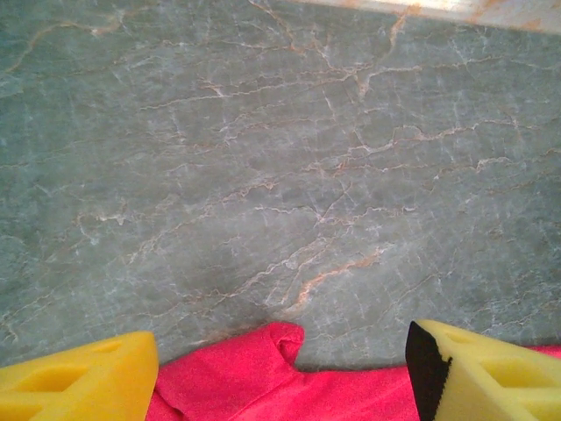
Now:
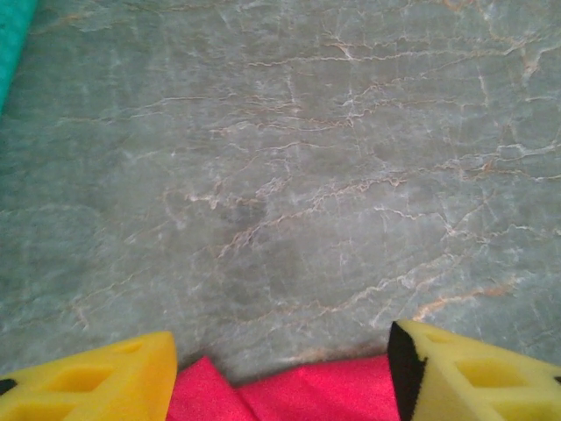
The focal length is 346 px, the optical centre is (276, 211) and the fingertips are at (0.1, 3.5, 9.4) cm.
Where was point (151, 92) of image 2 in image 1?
[60, 138]
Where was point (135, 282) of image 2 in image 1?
[57, 294]
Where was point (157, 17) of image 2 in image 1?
[61, 81]
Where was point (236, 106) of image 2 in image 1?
[132, 142]
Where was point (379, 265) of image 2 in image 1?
[265, 253]
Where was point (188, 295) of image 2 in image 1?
[105, 299]
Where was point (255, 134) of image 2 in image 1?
[150, 162]
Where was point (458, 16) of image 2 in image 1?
[302, 56]
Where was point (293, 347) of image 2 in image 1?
[200, 331]
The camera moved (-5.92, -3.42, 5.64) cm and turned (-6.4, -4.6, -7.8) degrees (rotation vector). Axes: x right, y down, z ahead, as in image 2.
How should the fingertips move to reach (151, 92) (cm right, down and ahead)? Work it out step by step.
Match in image 1: (60, 138)
Lens distortion: small
Corrected for the turn = (60, 138) rotated by (6.4, 4.6, 7.8) degrees = (104, 74)
Shift in x = 104 − 151 = -47 px
Pixels from centre = 104 − 276 = -172 px
Depth = (focal length × move right − pixels from centre × move ahead) ÷ shift = (346 × (-5.92) − (-172) × 5.64) ÷ (-47) = (-2048.32 − (-970.08)) ÷ (-47) = -1078.24 ÷ (-47) = 22.9 cm
Right of the camera = (x − centre x) × depth ÷ focal length = (151 − 276) × 22.9 ÷ 346 = -8.3 cm
Down from the camera = (y − centre y) × depth ÷ focal length = (92 − 211) × 22.9 ÷ 346 = -7.9 cm
Offset = (right, down, depth) − fingertips = (-8.3, -7.9, 22.9) − (0.1, 3.5, 9.4) = (-8.4, -11.4, 13.5) cm
Is that point where the fingertips would close? no
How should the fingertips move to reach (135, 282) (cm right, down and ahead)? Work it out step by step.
Match in image 1: (57, 294)
Lens distortion: small
Corrected for the turn = (57, 294) rotated by (6.4, 4.6, 7.8) degrees = (91, 225)
Shift in y = 225 − 282 = -57 px
Pixels from centre = 225 − 211 = 14 px
Depth = (focal length × move down − pixels from centre × move ahead) ÷ shift = (346 × (-3.42) − 14 × 5.64) ÷ (-57) = (-1183.32 − 78.96) ÷ (-57) = -1262.28 ÷ (-57) = 22.1 cm
Right of the camera = (x − centre x) × depth ÷ focal length = (135 − 276) × 22.1 ÷ 346 = -9.0 cm
Down from the camera = (y − centre y) × depth ÷ focal length = (282 − 211) × 22.1 ÷ 346 = 4.5 cm
Offset = (right, down, depth) − fingertips = (-9.0, 4.5, 22.1) − (0.1, 3.5, 9.4) = (-9.1, 1.0, 12.7) cm
Is that point where the fingertips would close? no
